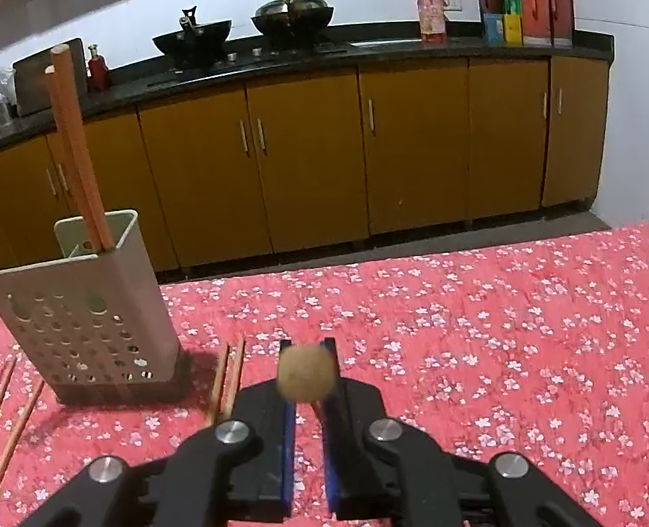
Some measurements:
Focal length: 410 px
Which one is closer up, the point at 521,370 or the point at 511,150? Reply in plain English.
The point at 521,370, by the look of it.
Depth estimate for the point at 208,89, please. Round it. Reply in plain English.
That's 1.2 metres.
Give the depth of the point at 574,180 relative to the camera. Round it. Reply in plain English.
It's roughly 1.6 metres from the lens.
